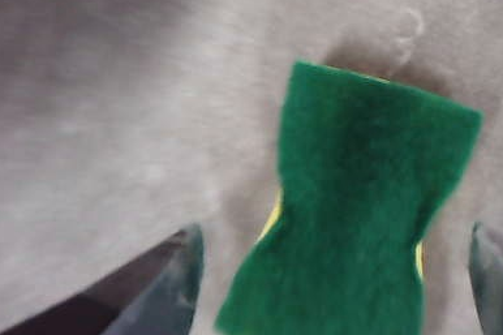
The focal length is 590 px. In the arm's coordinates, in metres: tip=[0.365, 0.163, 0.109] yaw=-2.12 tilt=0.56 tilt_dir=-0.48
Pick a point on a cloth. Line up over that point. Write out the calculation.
Cloth: pixel (353, 232)
Where the gripper would land: (344, 238)
Offset right in the image ≈ 0.003 m
Offset up in the image ≈ 0.003 m
Image right, in the arm's axes = (cos(yaw), sin(yaw)) = (cos(-2.12), sin(-2.12)) = (-0.522, -0.853)
Image up, in the arm's axes = (-sin(yaw), cos(yaw)) = (0.853, -0.522)
Move = offset right * image right + offset up * image up = 0.003 * (-0.522, -0.853) + 0.003 * (0.853, -0.522) = (0.001, -0.004) m
New position = tip + move = (0.365, 0.163) + (0.001, -0.004) = (0.366, 0.159) m
Length of the move = sqrt(0.001^2 + (-0.004)^2) = 0.004 m
Already lined up (within 0.02 m)? 0.004 < 0.02, so yes
